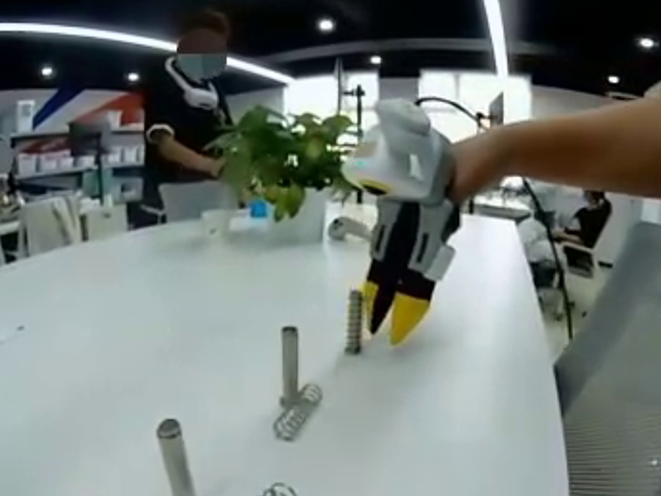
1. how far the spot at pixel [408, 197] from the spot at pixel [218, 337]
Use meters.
0.234 meters.
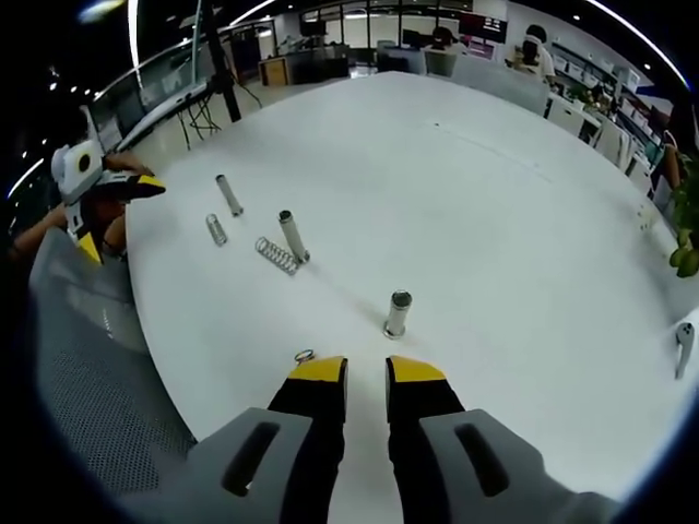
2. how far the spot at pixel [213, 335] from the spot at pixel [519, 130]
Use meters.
0.732 meters.
